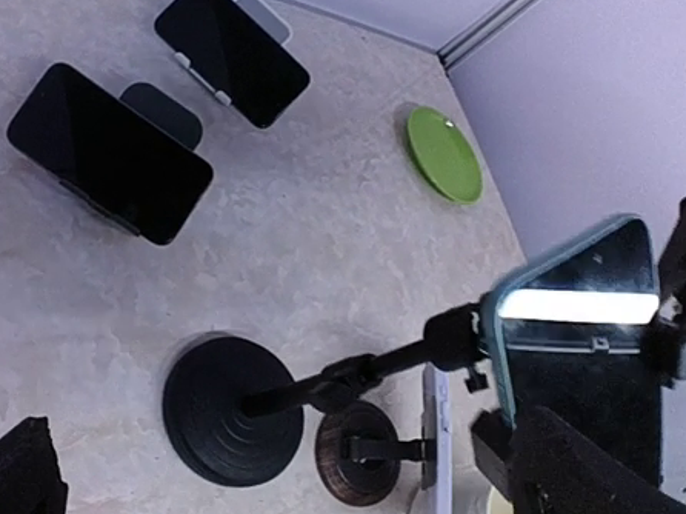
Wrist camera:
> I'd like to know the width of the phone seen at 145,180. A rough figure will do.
About 0.07 m, judging by the image.
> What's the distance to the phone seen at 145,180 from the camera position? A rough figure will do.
0.38 m from the camera.
